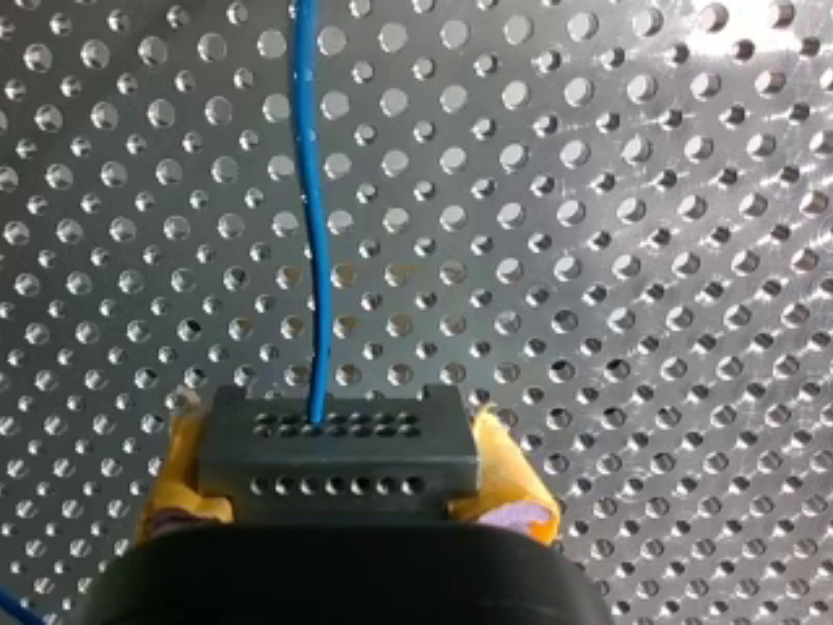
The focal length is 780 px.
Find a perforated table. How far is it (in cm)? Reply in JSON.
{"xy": [615, 261], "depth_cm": 27.8}
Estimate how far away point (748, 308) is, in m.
0.280
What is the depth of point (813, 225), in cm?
26.8
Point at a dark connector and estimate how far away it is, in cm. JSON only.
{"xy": [337, 441], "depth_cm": 12.7}
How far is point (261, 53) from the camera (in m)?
0.259
